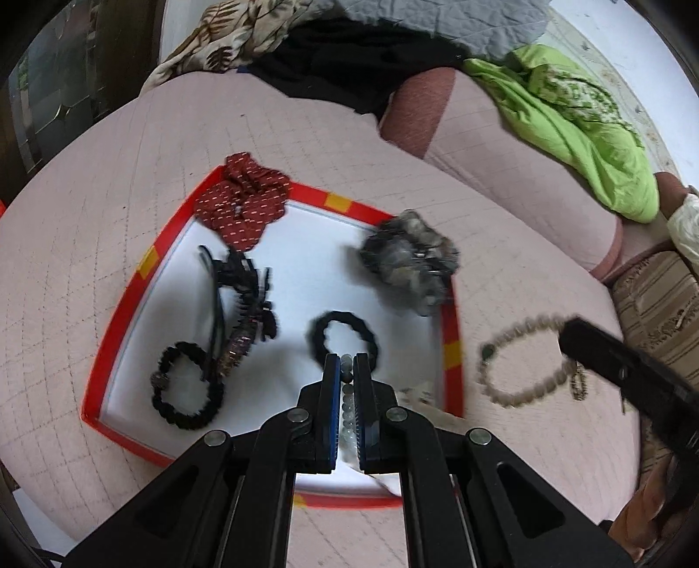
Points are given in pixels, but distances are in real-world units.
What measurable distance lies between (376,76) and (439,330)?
51.5 cm

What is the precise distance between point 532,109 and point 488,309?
1.464 feet

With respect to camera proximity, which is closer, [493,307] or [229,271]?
[229,271]

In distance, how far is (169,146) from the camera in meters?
0.27

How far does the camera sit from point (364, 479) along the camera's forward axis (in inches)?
6.12

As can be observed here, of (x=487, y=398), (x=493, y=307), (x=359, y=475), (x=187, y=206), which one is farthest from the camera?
(x=493, y=307)

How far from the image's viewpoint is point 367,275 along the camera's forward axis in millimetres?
250

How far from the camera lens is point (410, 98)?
0.43 metres

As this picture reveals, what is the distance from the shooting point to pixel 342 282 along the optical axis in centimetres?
23.7

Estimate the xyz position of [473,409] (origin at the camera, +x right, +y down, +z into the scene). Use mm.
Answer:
(121, 112, 220)

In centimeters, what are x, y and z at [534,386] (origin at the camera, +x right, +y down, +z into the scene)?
(23.3, 11.7, 26.2)

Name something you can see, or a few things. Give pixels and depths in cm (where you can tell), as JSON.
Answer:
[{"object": "chunky black bead bracelet", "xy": [188, 393]}, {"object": "crumpled grey scrunchie", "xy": [411, 267], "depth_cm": 21.2}, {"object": "plain black elastic ring", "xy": [343, 337]}, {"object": "red-rimmed tray", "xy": [452, 350], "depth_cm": 22.1}, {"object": "toothed black hair clip", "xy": [245, 302], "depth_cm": 16.6}, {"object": "dark red dotted fabric scrunchie", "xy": [243, 206], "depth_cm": 21.4}]

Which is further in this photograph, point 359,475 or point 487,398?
point 487,398

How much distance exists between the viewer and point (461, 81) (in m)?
0.40

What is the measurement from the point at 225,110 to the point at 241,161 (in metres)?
0.25

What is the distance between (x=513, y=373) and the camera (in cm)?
26.1

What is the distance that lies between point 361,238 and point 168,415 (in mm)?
233

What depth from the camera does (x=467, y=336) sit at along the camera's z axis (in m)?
0.27
